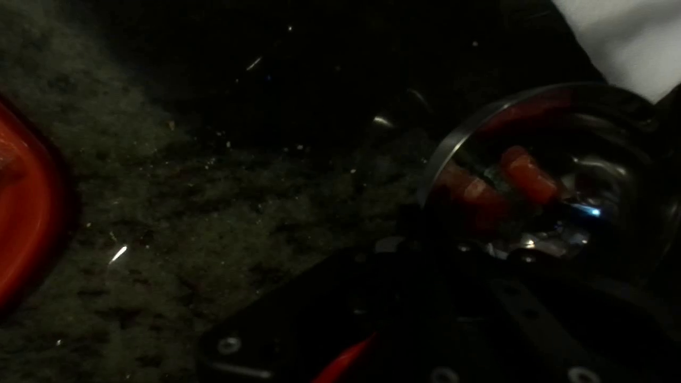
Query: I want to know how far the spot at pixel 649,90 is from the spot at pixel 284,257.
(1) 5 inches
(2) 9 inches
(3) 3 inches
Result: 2
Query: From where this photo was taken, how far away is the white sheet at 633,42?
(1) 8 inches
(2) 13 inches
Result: 1
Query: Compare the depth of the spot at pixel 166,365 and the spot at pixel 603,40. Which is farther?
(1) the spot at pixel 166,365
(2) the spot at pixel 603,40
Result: 1
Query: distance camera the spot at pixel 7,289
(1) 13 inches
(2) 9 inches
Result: 2
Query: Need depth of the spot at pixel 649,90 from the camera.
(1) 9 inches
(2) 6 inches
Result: 1
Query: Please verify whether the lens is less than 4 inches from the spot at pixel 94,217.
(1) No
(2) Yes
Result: 1
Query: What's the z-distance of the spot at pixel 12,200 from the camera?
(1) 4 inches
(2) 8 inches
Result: 2
